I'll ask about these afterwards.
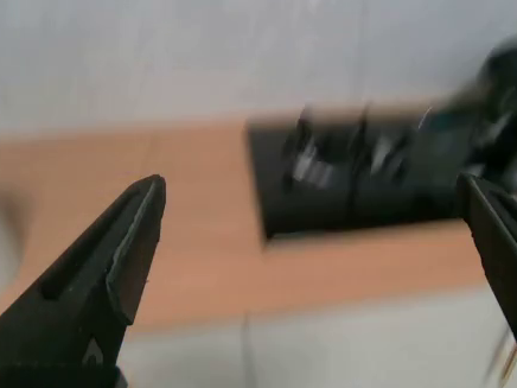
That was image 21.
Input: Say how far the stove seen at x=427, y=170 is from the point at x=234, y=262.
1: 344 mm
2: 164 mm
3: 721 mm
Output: 1: 344 mm
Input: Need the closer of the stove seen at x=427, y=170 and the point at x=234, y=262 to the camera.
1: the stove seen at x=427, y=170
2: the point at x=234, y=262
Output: 2: the point at x=234, y=262
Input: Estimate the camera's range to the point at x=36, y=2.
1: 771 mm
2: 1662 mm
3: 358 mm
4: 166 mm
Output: 1: 771 mm
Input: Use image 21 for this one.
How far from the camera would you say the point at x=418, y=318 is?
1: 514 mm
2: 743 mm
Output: 1: 514 mm
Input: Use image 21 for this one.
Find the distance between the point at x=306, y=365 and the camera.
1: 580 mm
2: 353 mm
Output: 1: 580 mm
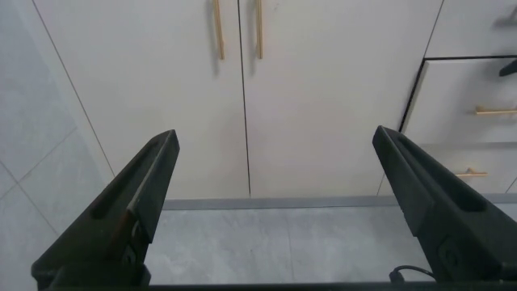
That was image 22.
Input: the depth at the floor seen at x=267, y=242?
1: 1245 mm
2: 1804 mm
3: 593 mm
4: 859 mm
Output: 4: 859 mm
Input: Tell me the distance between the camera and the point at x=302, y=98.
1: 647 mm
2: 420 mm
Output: 1: 647 mm
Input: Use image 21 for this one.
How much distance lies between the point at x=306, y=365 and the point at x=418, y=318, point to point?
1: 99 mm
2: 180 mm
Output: 2: 180 mm
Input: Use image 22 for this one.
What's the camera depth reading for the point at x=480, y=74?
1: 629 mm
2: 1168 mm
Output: 1: 629 mm
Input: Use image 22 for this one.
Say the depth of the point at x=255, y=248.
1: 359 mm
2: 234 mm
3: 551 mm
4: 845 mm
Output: 4: 845 mm
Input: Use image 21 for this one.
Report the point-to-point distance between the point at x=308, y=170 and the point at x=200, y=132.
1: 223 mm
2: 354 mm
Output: 1: 223 mm
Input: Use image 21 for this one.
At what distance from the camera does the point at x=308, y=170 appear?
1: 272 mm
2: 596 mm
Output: 2: 596 mm
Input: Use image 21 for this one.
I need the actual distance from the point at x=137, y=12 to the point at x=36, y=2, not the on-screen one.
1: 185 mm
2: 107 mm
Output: 1: 185 mm
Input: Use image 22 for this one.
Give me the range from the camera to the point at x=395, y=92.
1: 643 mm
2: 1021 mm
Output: 1: 643 mm
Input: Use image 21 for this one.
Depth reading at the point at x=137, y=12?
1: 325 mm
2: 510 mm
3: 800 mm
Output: 3: 800 mm
